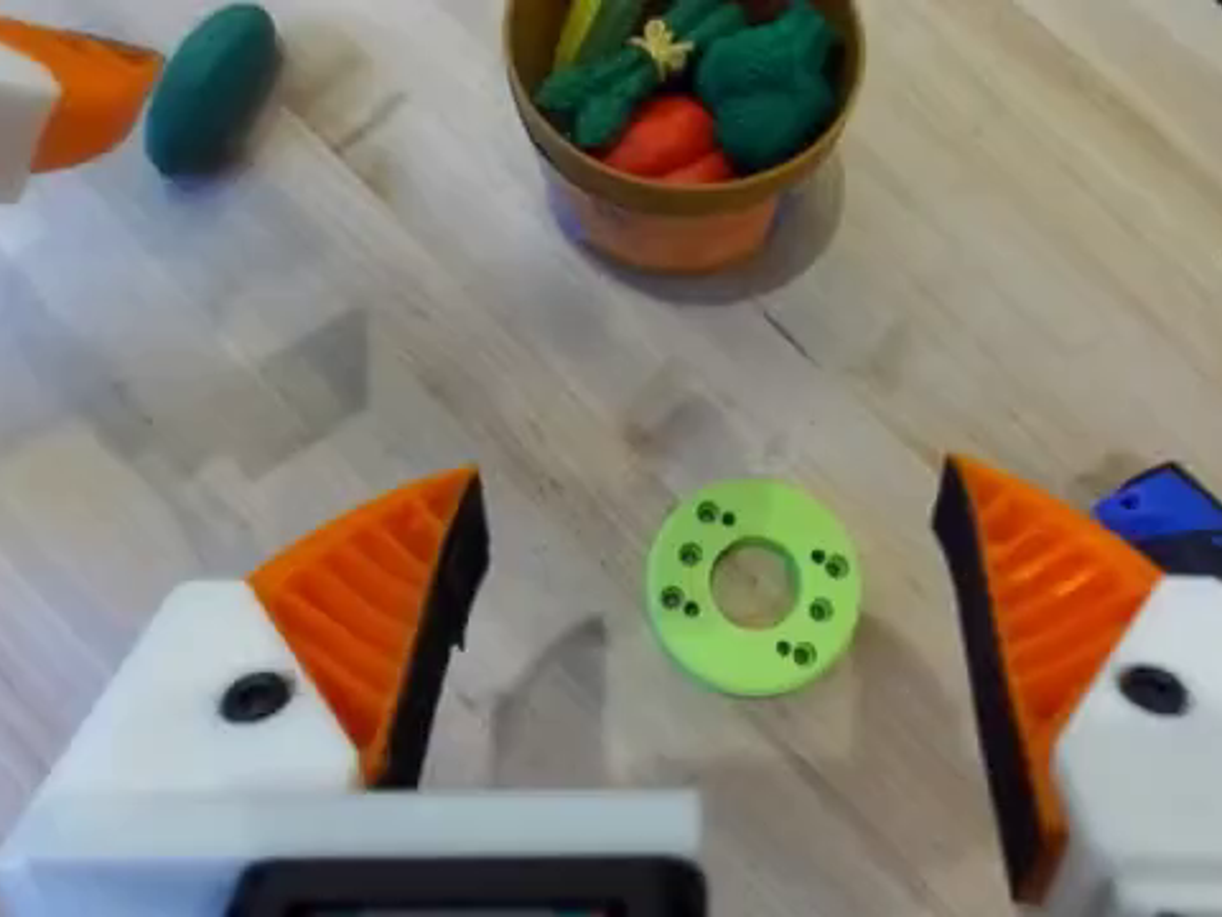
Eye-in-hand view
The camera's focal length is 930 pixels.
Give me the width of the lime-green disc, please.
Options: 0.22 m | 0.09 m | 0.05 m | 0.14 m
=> 0.09 m
